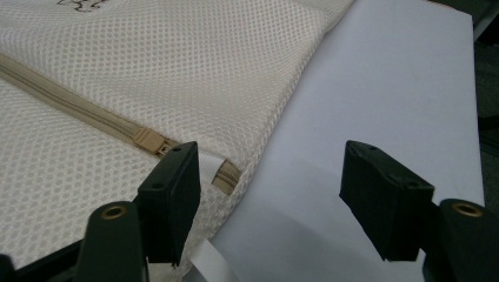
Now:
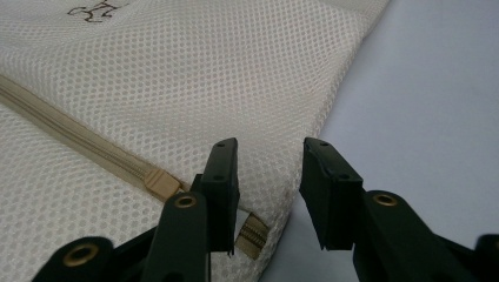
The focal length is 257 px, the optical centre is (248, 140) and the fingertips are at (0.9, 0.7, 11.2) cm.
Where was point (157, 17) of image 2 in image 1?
[143, 6]
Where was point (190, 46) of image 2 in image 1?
[173, 31]
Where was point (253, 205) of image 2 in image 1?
[227, 153]
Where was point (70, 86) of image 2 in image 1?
[64, 60]
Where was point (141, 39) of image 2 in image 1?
[130, 23]
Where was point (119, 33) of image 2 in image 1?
[109, 18]
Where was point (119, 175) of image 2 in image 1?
[110, 133]
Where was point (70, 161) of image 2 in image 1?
[65, 122]
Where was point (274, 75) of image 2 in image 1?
[248, 59]
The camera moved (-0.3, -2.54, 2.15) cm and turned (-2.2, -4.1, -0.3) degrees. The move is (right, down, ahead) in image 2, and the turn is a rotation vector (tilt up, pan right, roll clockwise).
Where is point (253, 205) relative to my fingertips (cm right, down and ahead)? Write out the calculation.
Same point in image 1: (227, 153)
Lens distortion: small
Corrected for the turn = (227, 153) rotated by (2.2, 4.1, 0.3) degrees = (245, 143)
Parallax in y = 143 - 205 = -62 px
Pixels from centre = 143 - 140 = 3 px
Depth = (focal length · move down - pixels from centre · move ahead) / parallax = (257 · (-2.54) - 3 · 2.15) / (-62) = (-652.78 - 6.45) / (-62) = -659.23 / (-62) = 10.6 cm
Right of the camera = (x - centre x) · depth / focal length = (253 - 248) · 10.6 / 257 = 0.2 cm
Down from the camera = (y - centre y) · depth / focal length = (205 - 140) · 10.6 / 257 = 2.7 cm
Offset = (right, down, depth) - fingertips = (0.2, 2.7, 10.6) - (0.9, 0.7, 11.2) = (-0.7, 2.0, -0.6) cm
Between the fingers? maybe
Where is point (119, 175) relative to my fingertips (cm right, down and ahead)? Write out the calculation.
Same point in image 1: (110, 133)
Lens distortion: small
Corrected for the turn = (110, 133) rotated by (2.2, 4.1, 0.3) degrees = (133, 123)
Parallax in y = 123 - 175 = -52 px
Pixels from centre = 123 - 140 = -17 px
Depth = (focal length · move down - pixels from centre · move ahead) / parallax = (257 · (-2.54) - (-17) · 2.15) / (-52) = (-652.78 - (-36.55)) / (-52) = -616.23 / (-52) = 11.9 cm
Right of the camera = (x - centre x) · depth / focal length = (119 - 248) · 11.9 / 257 = -6.0 cm
Down from the camera = (y - centre y) · depth / focal length = (175 - 140) · 11.9 / 257 = 1.6 cm
Offset = (right, down, depth) - fingertips = (-6.0, 1.6, 11.9) - (0.9, 0.7, 11.2) = (-6.9, 0.9, 0.7) cm
Between the fingers? no
